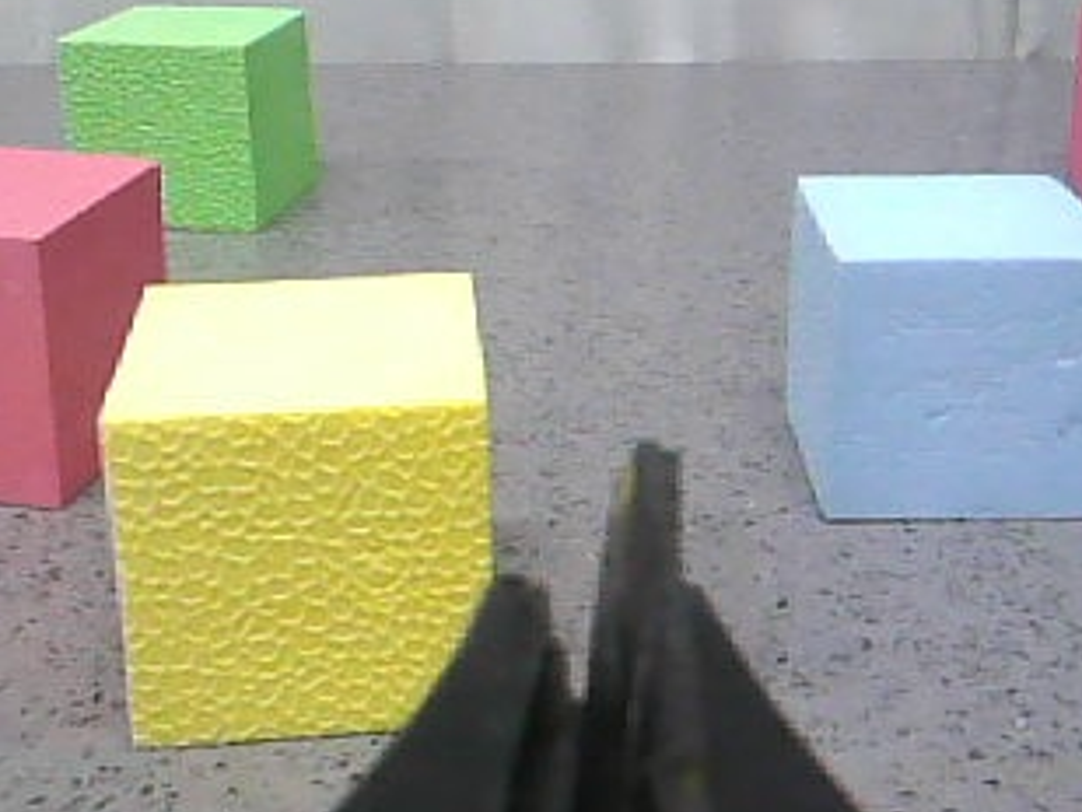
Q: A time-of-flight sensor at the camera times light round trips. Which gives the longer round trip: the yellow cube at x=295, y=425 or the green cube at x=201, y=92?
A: the green cube
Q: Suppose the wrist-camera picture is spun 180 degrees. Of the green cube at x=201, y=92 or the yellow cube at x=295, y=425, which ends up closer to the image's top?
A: the yellow cube
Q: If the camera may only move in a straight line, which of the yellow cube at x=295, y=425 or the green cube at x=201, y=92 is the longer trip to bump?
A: the green cube
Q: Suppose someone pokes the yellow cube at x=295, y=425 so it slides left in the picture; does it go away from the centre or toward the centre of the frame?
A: away from the centre
